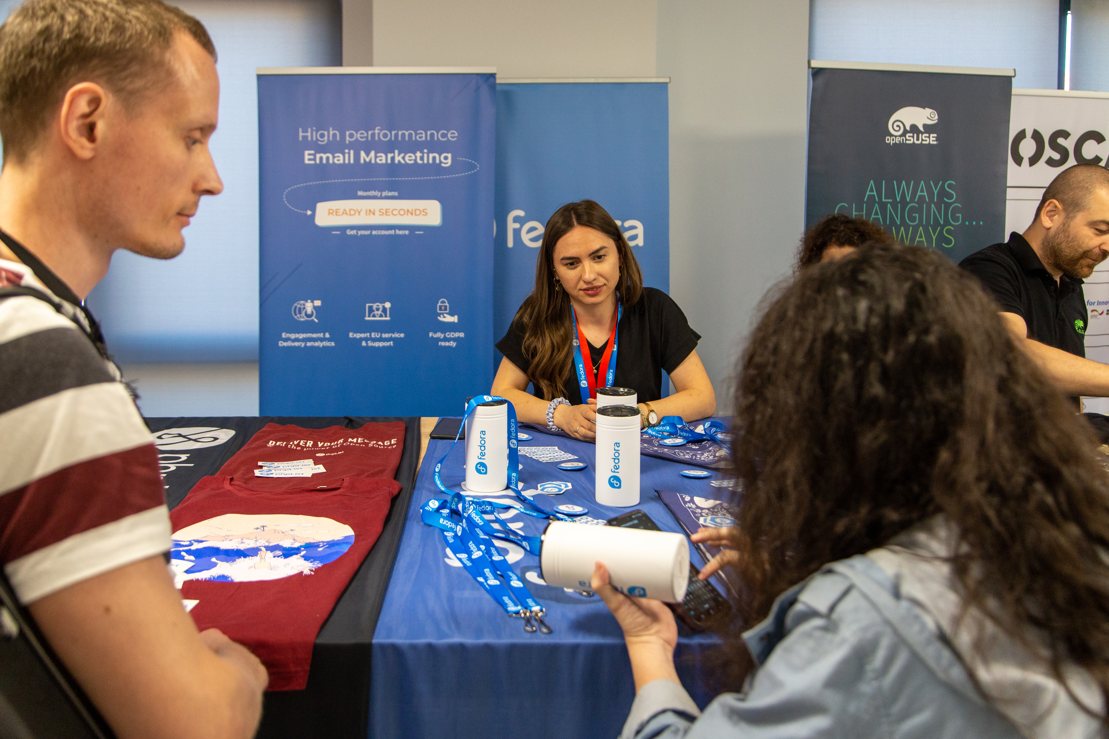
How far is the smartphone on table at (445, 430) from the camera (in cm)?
210.4
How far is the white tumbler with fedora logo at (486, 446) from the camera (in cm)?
150.1
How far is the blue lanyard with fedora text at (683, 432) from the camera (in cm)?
202.7
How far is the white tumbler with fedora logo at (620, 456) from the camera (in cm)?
143.0
